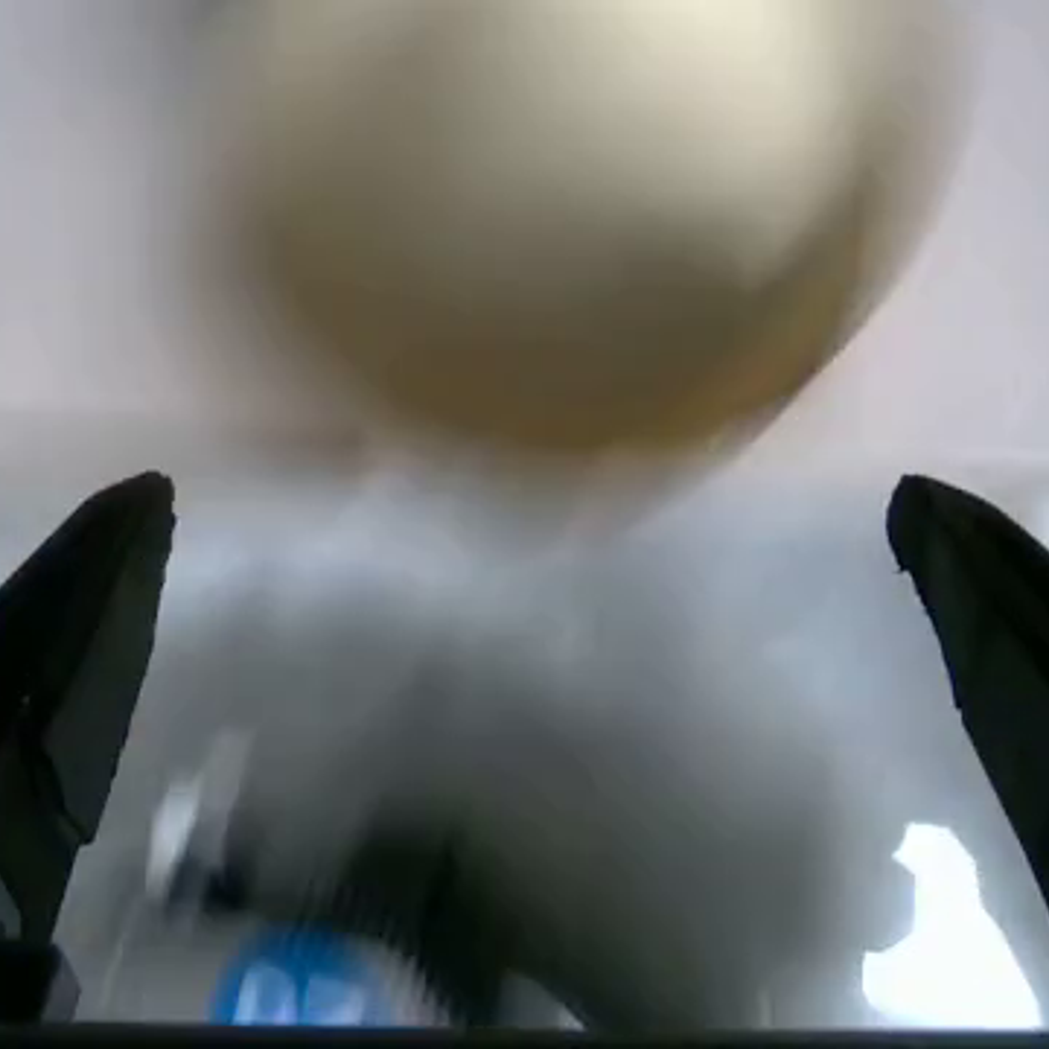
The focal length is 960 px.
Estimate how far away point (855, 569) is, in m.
0.60
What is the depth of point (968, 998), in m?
0.60
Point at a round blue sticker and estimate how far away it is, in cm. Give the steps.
Pixel: (292, 986)
Endpoints: (222, 977), (368, 977)
Span in pixels = 368 - 222 = 146 px
Real span: about 7.3 cm
Depth = focal length * real span / span in pixels = 960 * 7.3 / 146 = 48.0 cm
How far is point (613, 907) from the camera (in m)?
0.66
